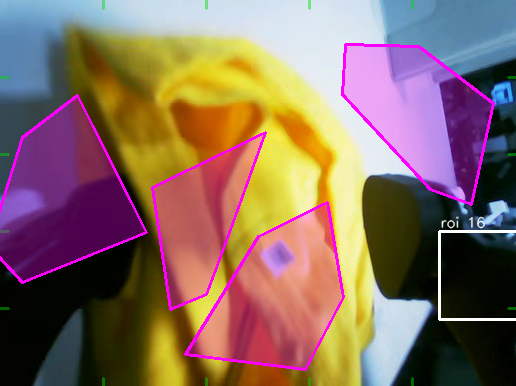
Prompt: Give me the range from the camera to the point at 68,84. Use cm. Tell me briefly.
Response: Roughly 11.7 cm from the viewpoint.

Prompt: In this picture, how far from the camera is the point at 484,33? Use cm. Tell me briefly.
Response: About 39.1 cm from the camera.

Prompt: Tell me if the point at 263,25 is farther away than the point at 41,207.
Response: yes

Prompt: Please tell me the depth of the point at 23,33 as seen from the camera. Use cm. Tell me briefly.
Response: 10.9 cm from the camera.

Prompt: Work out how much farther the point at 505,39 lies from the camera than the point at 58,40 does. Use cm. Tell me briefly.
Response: The gap is 26.1 cm.

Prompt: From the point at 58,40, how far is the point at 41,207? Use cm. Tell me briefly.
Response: Roughly 6.8 cm.

